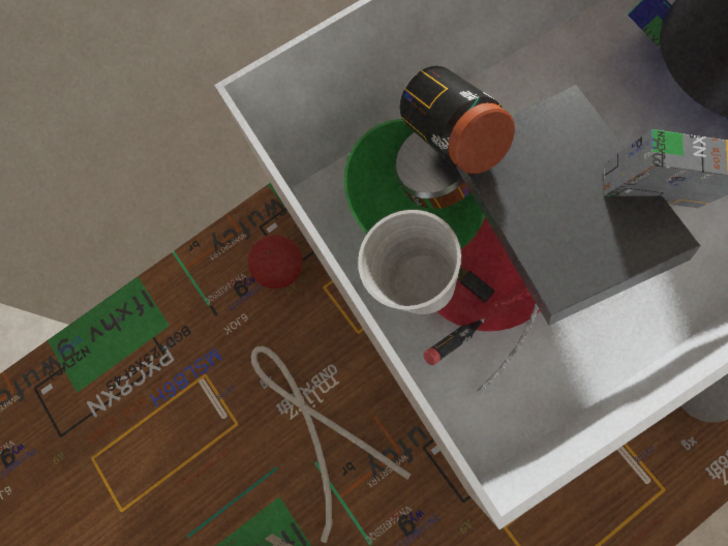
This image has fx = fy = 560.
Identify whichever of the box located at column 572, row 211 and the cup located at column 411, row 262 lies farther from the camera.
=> cup
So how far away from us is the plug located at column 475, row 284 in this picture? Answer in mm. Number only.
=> 610
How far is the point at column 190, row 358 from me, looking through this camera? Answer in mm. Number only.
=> 634
